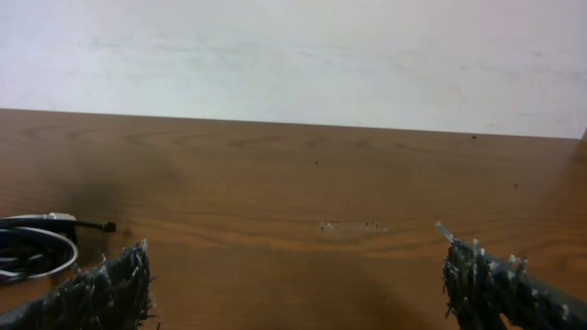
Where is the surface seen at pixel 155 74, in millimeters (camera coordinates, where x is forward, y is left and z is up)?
(579, 264, 174)

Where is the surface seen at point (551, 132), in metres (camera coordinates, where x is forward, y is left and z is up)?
(0.595, -0.527, 0.063)

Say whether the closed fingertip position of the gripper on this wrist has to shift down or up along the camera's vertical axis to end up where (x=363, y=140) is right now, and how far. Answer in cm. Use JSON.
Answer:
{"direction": "up", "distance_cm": 7.8}

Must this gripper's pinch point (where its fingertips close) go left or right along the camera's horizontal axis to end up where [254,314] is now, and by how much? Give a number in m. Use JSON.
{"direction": "left", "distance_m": 0.031}

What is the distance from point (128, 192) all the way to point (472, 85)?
613 millimetres

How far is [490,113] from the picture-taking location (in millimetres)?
583

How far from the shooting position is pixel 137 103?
0.610 m

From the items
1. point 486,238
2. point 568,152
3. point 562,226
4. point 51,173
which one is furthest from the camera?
point 568,152

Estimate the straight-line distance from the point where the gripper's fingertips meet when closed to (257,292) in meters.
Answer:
0.200

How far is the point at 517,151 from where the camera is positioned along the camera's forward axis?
1.798 ft

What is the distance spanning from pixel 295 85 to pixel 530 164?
43.7cm

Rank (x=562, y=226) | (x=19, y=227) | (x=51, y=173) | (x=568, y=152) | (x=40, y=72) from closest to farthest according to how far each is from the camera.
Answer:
(x=19, y=227)
(x=562, y=226)
(x=51, y=173)
(x=568, y=152)
(x=40, y=72)

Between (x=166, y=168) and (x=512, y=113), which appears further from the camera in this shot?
(x=512, y=113)

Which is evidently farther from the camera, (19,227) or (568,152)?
(568,152)

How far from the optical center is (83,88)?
601 millimetres

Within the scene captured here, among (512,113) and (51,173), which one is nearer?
(51,173)

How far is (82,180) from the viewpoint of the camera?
0.416m

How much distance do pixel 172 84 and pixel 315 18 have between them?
0.300 metres

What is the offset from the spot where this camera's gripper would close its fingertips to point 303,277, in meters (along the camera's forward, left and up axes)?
(0.196, -0.012, -0.077)

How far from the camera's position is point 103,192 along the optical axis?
393 mm

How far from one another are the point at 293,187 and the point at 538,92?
514mm

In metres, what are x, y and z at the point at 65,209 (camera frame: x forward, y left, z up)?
(0.361, 0.276, -0.056)

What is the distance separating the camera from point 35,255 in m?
0.273

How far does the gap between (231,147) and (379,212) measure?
0.890 feet

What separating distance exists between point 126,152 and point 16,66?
1.126ft

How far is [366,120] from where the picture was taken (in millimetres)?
603

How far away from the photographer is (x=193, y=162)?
46.7 cm
